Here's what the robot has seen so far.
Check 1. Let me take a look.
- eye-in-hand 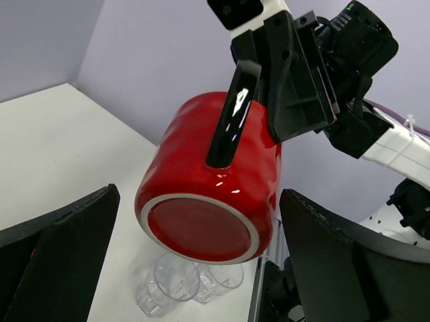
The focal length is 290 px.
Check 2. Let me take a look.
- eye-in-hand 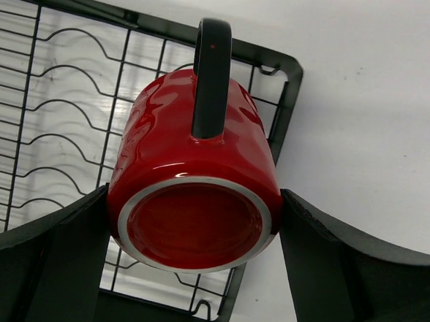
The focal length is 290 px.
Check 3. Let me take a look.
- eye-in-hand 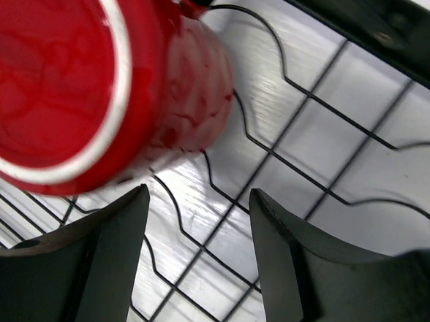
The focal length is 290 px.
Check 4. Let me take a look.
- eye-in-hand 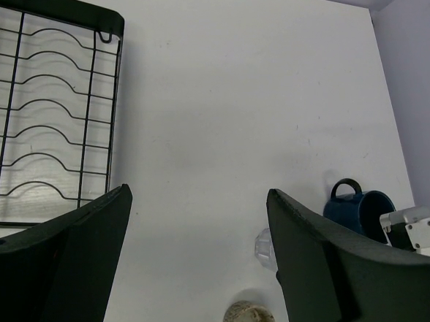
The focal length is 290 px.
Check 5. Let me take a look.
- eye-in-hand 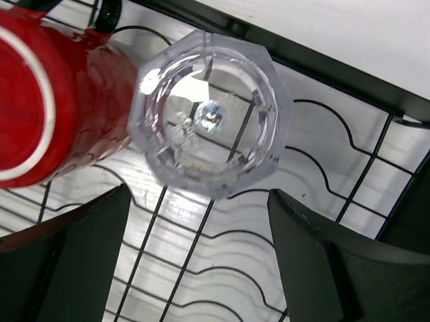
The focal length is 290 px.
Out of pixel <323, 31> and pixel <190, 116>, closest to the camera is pixel <190, 116>.
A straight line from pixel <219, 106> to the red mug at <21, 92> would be 8.7 centimeters long.
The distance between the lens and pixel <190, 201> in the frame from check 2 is 12.7 centimeters.
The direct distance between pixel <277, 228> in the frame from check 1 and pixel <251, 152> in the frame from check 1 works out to 75.9 centimeters.
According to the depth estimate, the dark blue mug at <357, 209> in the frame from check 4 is 45.8 centimeters from the camera.
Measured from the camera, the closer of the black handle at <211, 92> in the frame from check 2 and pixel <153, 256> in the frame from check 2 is the black handle at <211, 92> in the frame from check 2.
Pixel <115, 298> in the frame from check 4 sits 37.5 centimeters from the camera.
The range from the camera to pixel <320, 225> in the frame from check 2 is 9.6 centimeters.
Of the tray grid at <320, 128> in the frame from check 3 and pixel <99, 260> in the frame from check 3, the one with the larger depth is the tray grid at <320, 128> in the frame from check 3.
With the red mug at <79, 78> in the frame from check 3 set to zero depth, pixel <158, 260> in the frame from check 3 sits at 12.7 centimeters.
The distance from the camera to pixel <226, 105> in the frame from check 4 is 49.3 centimeters.
